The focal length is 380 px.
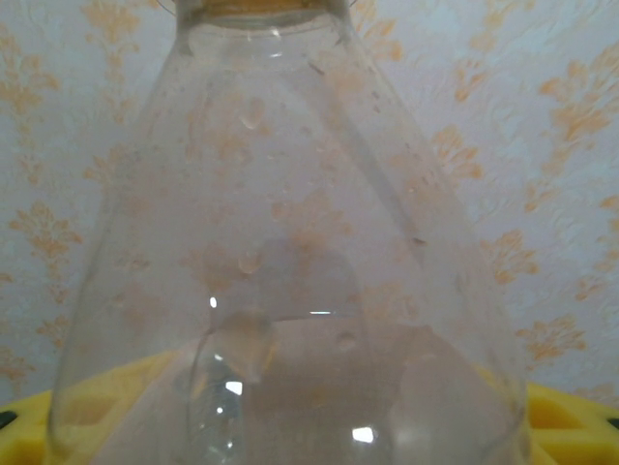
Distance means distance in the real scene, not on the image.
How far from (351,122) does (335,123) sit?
1.1cm

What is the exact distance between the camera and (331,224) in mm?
263

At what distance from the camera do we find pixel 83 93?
0.249m

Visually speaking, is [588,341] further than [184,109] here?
Yes

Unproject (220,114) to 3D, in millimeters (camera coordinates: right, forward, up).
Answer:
(-58, 259, 81)

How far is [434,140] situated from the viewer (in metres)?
0.241

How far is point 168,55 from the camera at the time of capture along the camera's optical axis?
234mm

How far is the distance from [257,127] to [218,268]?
10.0 cm

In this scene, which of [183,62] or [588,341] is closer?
[183,62]

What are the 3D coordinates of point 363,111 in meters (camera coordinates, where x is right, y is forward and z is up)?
(0.038, 0.249, 0.079)

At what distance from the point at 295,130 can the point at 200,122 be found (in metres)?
0.065

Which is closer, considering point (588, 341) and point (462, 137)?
point (462, 137)

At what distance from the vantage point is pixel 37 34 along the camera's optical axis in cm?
23.3

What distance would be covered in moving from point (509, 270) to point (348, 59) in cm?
19.2

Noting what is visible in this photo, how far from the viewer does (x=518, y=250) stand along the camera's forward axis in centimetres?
27.4

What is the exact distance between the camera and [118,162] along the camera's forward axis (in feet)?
0.889

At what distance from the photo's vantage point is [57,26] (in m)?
0.230
